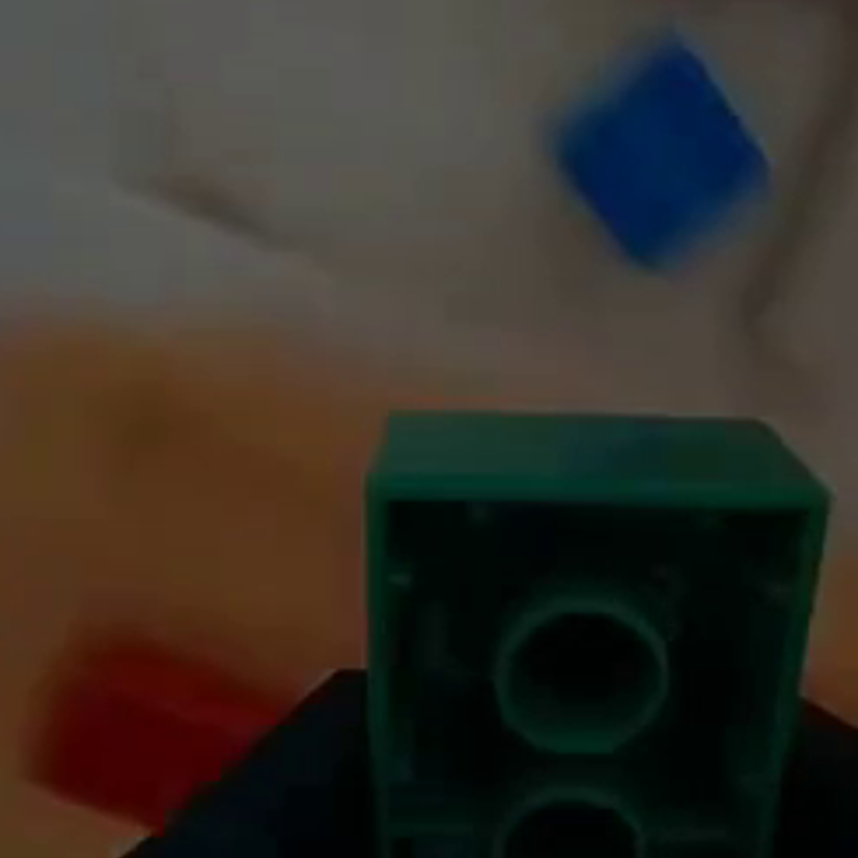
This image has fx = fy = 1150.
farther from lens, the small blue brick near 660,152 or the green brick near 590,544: the small blue brick
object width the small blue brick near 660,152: 1.2 inches
